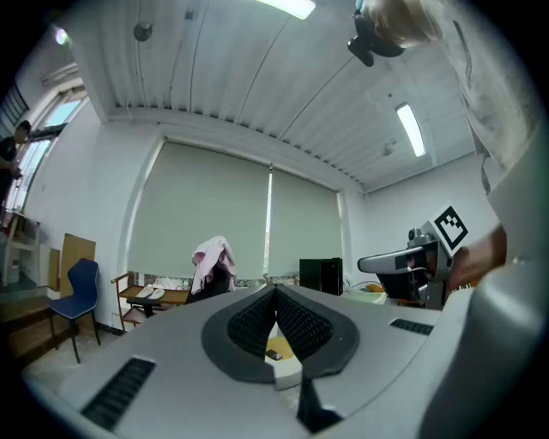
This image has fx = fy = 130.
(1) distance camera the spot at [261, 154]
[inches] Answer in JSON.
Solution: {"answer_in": 78.6}
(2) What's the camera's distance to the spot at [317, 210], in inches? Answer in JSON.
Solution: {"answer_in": 98.8}
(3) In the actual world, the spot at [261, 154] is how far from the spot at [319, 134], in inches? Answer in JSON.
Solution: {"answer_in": 40.7}
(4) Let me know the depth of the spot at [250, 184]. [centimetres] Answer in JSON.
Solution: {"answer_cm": 195.4}
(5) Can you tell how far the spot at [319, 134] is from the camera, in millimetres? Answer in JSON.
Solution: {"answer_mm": 1846}
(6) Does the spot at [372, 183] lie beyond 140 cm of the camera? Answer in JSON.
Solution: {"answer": true}
